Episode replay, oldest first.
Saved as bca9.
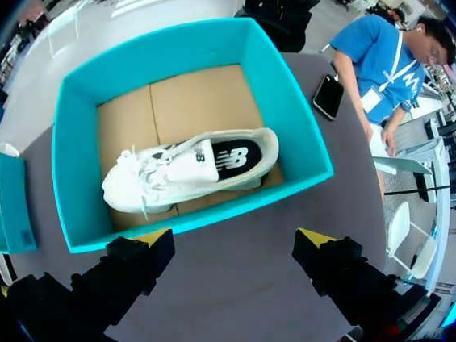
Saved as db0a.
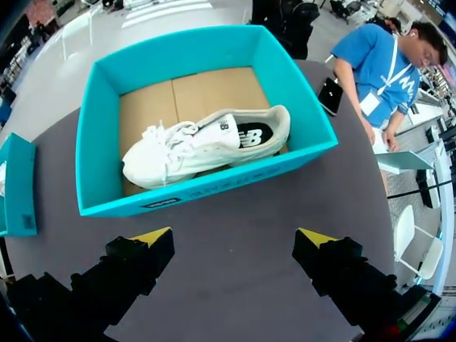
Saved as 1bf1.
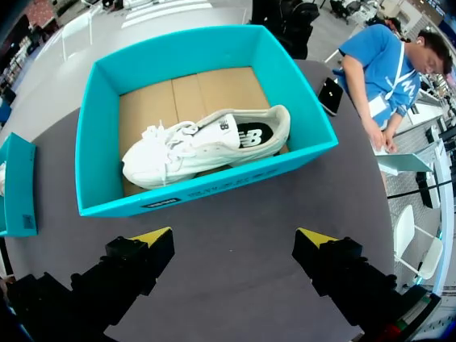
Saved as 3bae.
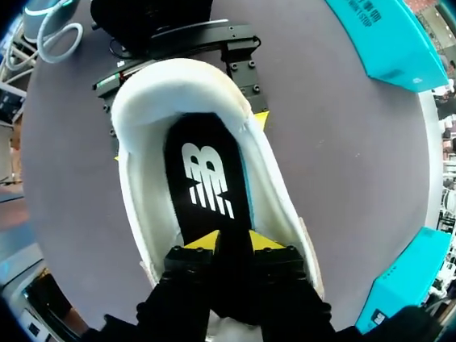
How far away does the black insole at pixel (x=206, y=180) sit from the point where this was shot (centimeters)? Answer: 11.7 cm
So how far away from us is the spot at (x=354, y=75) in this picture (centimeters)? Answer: 17.6 cm
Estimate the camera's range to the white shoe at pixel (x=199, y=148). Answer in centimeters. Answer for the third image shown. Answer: 21.7 cm
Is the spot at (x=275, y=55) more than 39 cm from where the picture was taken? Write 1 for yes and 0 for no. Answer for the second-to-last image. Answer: 0
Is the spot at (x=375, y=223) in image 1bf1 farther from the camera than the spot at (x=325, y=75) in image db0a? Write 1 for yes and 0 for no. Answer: 0
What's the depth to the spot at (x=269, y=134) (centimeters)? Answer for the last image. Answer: 16.6 cm
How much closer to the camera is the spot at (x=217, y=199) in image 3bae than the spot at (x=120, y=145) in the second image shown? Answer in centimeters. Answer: 19.9 cm
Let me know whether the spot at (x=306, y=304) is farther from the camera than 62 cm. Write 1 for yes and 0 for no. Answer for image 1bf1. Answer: 0
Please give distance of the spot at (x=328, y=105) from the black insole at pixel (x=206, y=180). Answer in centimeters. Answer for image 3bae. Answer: 17.2 cm
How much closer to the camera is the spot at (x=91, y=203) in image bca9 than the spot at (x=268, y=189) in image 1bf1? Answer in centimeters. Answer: 10.4 cm
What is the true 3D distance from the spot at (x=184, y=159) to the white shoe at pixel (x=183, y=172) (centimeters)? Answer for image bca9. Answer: 1.7 cm
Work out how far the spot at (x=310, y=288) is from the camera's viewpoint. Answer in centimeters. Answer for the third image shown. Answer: 28.0 cm
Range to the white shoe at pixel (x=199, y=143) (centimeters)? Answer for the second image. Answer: 23.4 cm
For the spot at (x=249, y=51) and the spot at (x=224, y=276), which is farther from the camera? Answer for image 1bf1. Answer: The spot at (x=249, y=51)
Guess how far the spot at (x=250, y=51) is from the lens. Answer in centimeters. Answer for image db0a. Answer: 33.7 cm
